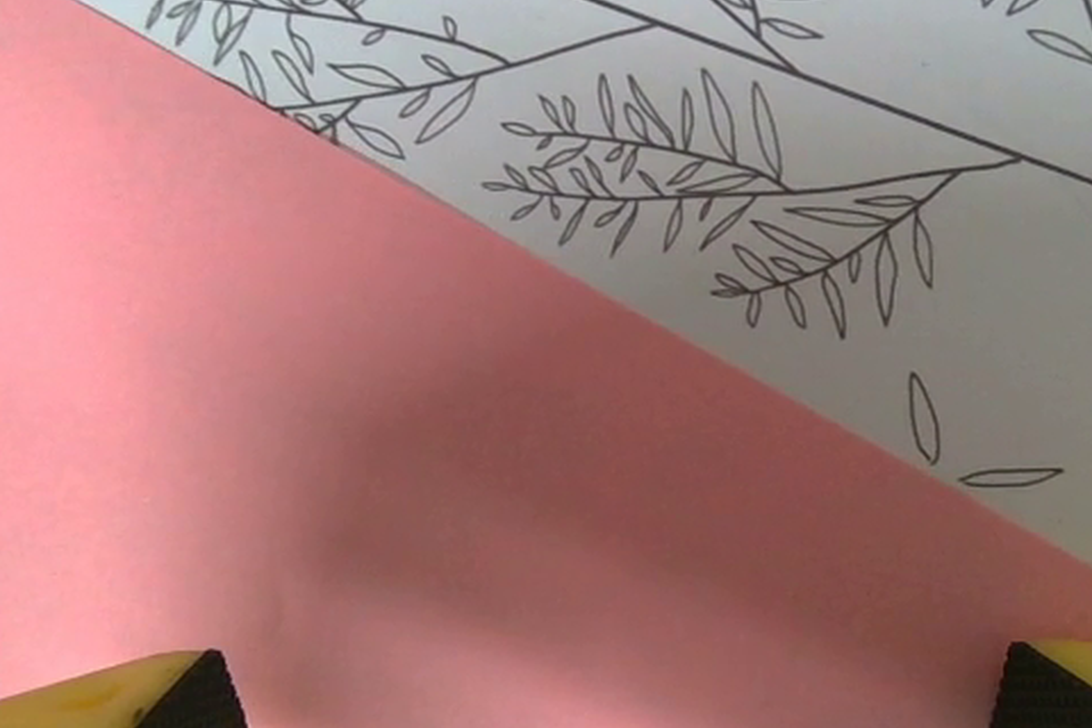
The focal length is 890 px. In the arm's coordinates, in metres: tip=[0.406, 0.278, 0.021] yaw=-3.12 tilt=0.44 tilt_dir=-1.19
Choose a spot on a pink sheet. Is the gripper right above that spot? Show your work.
Pink sheet: pixel (444, 558)
Where the gripper would land: (628, 668)
Gap right in the image ≈ -0.022 m
Gap up in the image ≈ 0.011 m
Image right, in the arm's axes = (cos(yaw), sin(yaw)) = (cos(-3.12), sin(-3.12)) = (-1.000, -0.022)
Image up, in the arm's axes = (-sin(yaw), cos(yaw)) = (0.022, -1.000)
Move = gap right × image right + gap up × image up = -0.022 × (-1.000, -0.022) + 0.011 × (0.022, -1.000) = (0.022, -0.011) m
New position = tip + move = (0.406, 0.278) + (0.022, -0.011) = (0.428, 0.267) m
Length of the move = √(0.022² + (-0.011)²) = 0.025 m
Lined up (within 0.02 m)? 0.025 ≥ 0.02, so no
